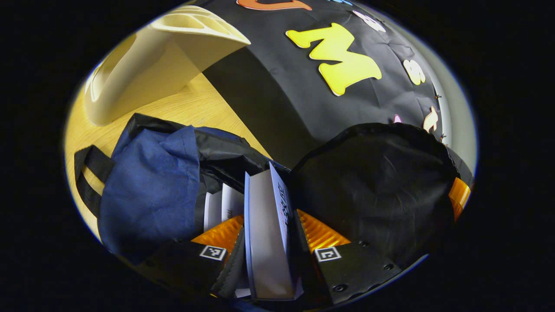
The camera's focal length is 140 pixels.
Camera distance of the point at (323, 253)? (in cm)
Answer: Looks like 6.4 centimeters.
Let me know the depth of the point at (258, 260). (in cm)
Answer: The point at (258, 260) sits about 8.1 centimeters away.
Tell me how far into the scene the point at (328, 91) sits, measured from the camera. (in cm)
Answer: Close to 39.9 centimeters.
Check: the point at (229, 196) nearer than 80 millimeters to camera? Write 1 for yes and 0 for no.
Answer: 0
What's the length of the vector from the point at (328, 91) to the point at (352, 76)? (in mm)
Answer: Around 134 millimeters.
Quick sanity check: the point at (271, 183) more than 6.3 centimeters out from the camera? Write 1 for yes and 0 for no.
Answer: 1
